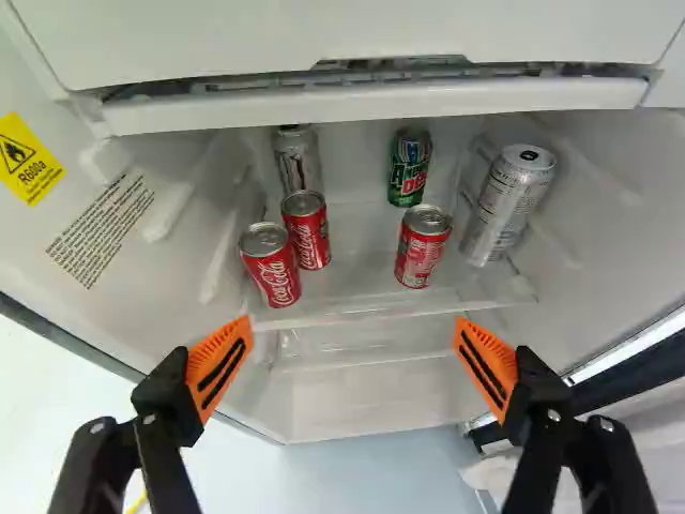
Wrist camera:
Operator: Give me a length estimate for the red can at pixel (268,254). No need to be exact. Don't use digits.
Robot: One hundred twelve millimetres.
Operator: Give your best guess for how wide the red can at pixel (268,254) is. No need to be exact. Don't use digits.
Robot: Fifty-one millimetres.
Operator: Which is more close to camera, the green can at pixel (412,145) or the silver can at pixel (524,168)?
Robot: The silver can.
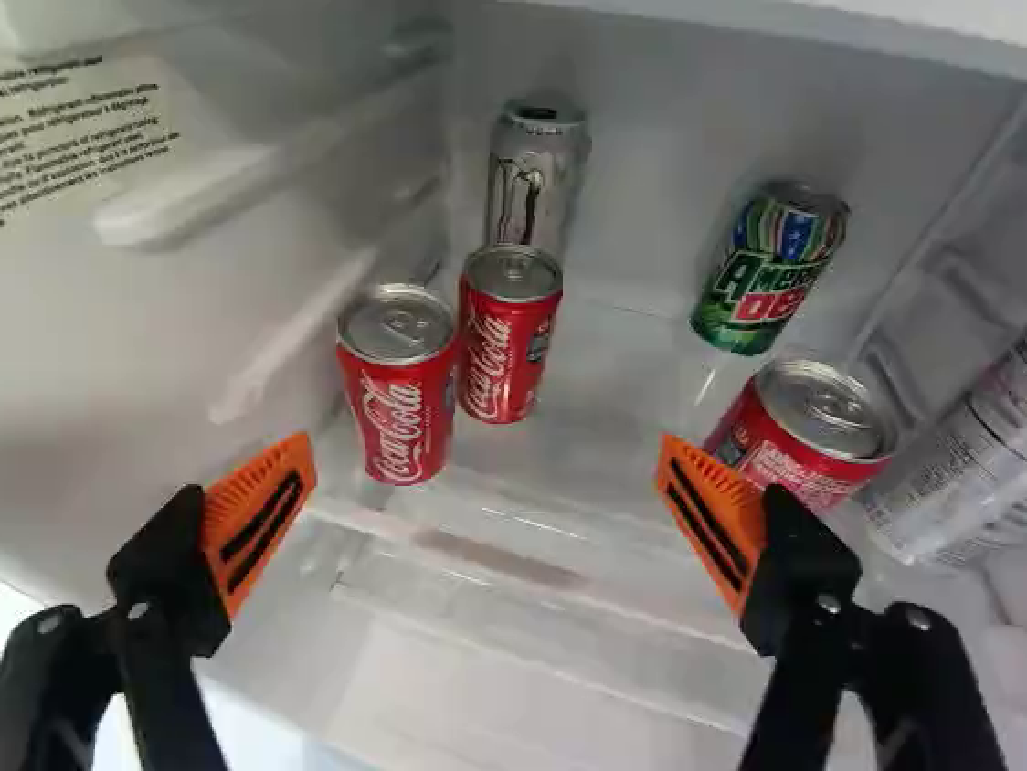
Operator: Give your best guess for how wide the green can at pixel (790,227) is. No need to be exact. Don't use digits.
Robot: Sixty-three millimetres.
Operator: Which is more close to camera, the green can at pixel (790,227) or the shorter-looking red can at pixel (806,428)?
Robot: The shorter-looking red can.
